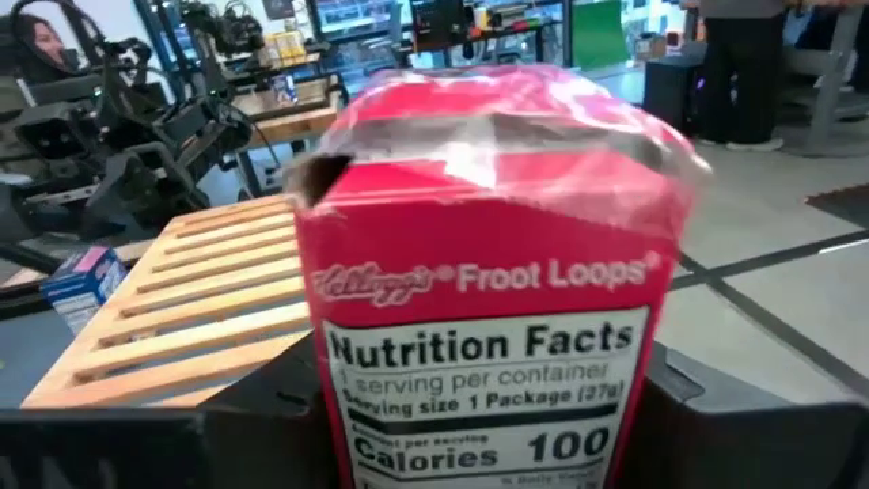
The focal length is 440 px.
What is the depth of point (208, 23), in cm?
160.3
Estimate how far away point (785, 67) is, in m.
2.56
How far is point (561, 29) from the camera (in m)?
4.95
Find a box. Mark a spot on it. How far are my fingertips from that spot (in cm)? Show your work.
Where the fingertips would meet: at (473, 316), depth ≈ 10.9 cm
Box: at (496, 184), depth ≈ 5.2 cm
Forward = object depth − fingertip depth = 5.2 − 10.9 = -5.7 cm
Right of the fingertips ≈ -0.3 cm
Down from the fingertips ≈ -2.5 cm
Distance = √(forward² + right² + down²) = √((-5.7)² + (-0.3)² + (-2.5)²) = 6.2 cm
